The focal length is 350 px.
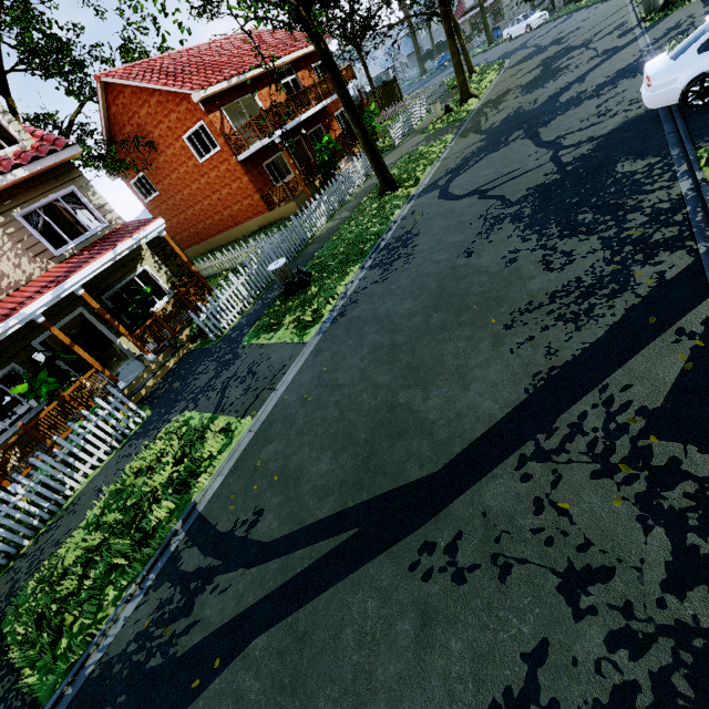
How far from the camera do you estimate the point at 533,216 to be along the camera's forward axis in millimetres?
7719

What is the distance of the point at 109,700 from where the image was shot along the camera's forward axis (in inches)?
165

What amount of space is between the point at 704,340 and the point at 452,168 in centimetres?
1126

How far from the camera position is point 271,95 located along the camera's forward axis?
20531 millimetres

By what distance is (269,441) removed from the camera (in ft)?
20.8

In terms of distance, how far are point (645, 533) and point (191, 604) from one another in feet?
16.9

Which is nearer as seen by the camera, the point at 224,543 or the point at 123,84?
the point at 224,543

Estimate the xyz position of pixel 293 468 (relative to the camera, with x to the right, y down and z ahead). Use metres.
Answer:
(-0.97, 1.78, 5.57)

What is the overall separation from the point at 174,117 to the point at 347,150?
9948 millimetres

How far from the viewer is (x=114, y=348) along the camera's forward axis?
15.0m

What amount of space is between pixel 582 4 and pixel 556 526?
4175cm

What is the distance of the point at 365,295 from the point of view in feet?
29.0

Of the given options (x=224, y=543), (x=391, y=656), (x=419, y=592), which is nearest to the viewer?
(x=391, y=656)

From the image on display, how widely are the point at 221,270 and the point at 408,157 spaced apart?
1065 centimetres

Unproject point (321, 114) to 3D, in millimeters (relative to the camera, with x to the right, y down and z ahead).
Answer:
(-2207, -16195, 23938)

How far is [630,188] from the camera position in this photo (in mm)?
6758

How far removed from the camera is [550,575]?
10.1ft

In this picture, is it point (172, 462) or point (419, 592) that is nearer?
point (419, 592)

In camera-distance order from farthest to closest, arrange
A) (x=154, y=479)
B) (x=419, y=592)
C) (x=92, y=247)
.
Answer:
(x=92, y=247), (x=154, y=479), (x=419, y=592)

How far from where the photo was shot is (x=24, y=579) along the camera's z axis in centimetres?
658

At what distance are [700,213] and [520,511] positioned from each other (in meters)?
5.56

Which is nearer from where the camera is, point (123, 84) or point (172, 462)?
point (172, 462)

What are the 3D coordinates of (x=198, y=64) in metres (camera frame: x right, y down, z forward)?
(-8.28, -15.41, 18.86)
